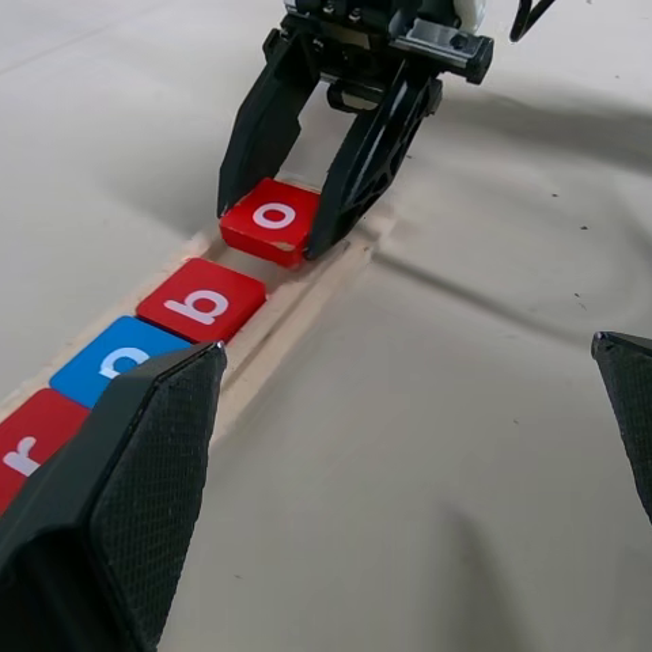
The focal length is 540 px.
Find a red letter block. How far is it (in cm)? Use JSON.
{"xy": [269, 224], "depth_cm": 18.4}
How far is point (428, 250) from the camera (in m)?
0.212
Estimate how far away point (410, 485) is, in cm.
14.4
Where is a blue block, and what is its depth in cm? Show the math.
Position in the image: (129, 340)
Endpoints: (58, 391), (159, 329)
Apparent size = sqrt((159 - 58)**2 + (391 - 329)**2) = 119 px
Physical size ~ 3.3 cm
Distance = focal length * physical size / apparent size = 540 * 3.3 / 119 = 15.0 cm
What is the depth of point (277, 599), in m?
0.122
